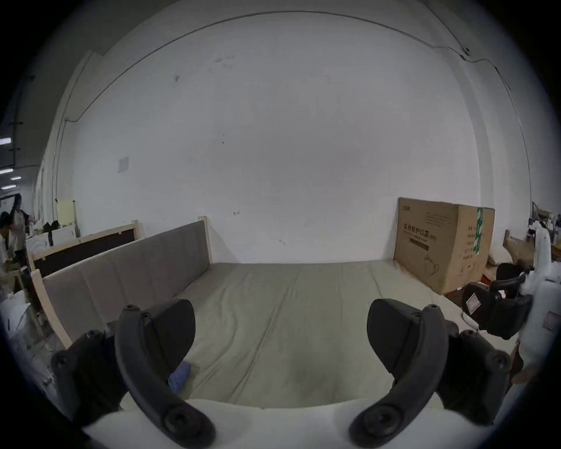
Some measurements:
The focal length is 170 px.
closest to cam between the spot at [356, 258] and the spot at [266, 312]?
spot at [266, 312]
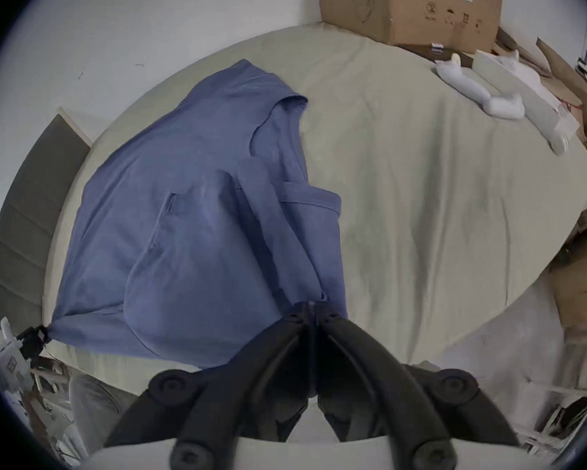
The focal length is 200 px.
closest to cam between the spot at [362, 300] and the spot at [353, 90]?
spot at [362, 300]
